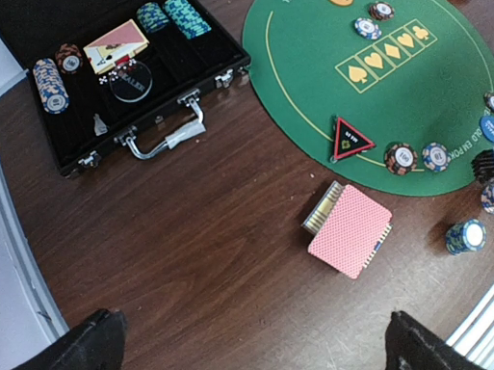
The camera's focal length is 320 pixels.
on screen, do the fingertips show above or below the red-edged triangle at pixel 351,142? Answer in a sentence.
The fingertips appear below the red-edged triangle at pixel 351,142 in the shot.
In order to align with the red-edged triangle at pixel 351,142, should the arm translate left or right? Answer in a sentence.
With the gripper as reference, the red-edged triangle at pixel 351,142 sits to the right.
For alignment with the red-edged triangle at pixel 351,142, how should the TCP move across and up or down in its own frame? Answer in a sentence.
The gripper should go 5.1 in to the right and 2.0 in down.
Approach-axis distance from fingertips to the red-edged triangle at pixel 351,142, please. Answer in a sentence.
Projected onto the approach axis, the distance from the fingertips to the red-edged triangle at pixel 351,142 comes to 12.5 in.
